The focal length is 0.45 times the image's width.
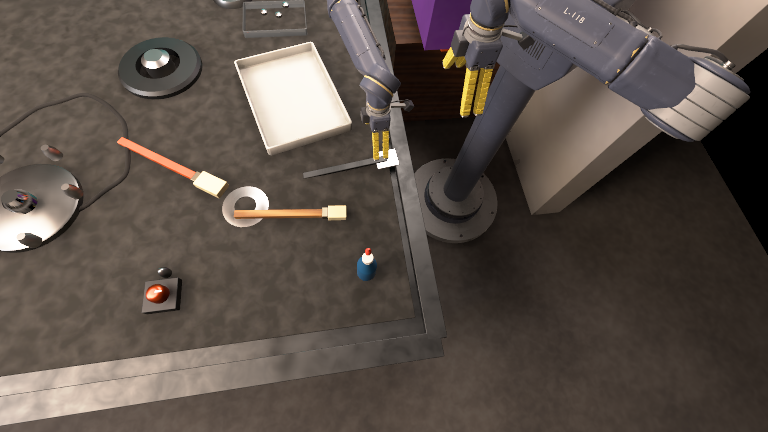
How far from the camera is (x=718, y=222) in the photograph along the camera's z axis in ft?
7.25

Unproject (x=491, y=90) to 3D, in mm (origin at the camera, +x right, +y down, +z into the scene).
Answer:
(390, -455, 1290)

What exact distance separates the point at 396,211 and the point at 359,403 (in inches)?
40.14

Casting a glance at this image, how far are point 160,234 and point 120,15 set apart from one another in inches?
41.08

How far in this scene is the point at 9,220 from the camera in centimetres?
108.5

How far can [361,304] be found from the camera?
1082mm

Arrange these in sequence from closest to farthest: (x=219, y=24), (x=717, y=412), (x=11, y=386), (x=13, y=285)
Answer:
(x=11, y=386), (x=13, y=285), (x=219, y=24), (x=717, y=412)

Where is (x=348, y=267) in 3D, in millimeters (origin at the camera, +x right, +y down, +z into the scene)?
(-112, 163, 1125)

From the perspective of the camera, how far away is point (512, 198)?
217.4cm

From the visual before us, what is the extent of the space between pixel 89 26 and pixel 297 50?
85.4 centimetres

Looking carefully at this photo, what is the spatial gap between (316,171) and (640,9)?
1.29 m

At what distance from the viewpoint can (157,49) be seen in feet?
4.40

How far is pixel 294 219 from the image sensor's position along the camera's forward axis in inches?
46.35

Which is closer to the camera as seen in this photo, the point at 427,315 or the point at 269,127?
the point at 427,315

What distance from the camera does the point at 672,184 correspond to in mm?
2298

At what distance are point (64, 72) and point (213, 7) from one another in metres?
0.62

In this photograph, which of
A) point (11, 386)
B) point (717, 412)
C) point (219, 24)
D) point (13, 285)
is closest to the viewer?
point (11, 386)

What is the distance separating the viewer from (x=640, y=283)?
201.1cm

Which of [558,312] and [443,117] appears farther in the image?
[443,117]

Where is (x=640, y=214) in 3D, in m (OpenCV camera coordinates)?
(1.580, -0.009, 2.192)

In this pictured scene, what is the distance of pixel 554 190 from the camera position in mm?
1884

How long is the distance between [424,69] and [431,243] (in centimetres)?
96.2

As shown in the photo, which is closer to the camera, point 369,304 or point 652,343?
point 369,304
